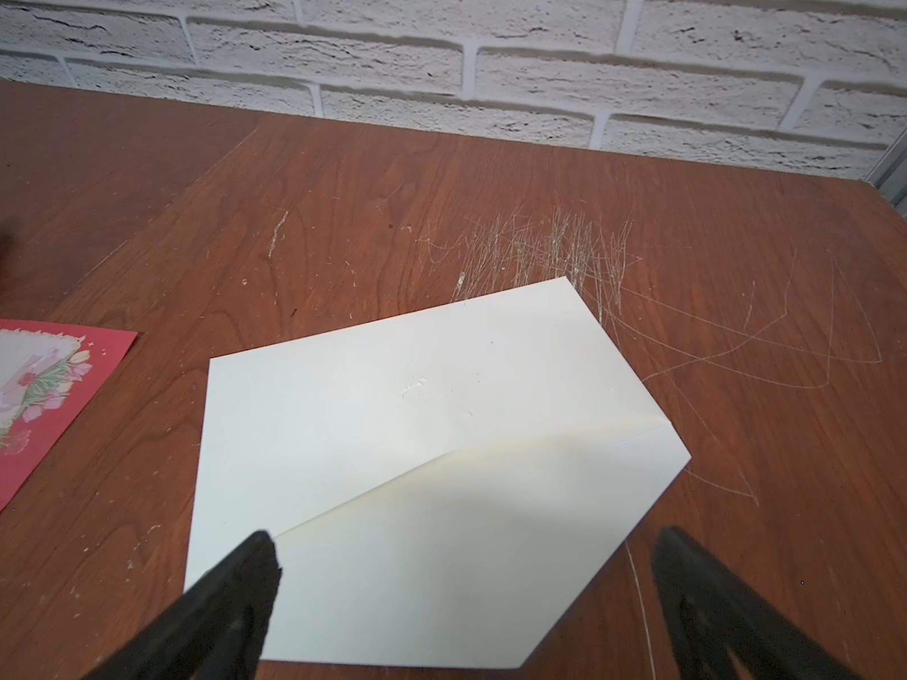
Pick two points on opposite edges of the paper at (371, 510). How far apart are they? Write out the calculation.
True span ~ 22.0 cm
Opposite edges: (189, 553), (678, 439)
Apparent span = sqrt((678 - 189)**2 + (553 - 439)**2) = 502 px
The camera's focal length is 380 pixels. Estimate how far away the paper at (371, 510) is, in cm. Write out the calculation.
Depth = focal length * true span / apparent span = 380 * 22.0 / 502 = 16.7 cm
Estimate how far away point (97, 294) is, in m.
0.242
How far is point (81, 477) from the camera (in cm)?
17.2
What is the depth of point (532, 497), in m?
0.168
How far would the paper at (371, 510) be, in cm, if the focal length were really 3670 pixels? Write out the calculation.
Depth = focal length * true span / apparent span = 3670 * 22.0 / 502 = 160.8 cm
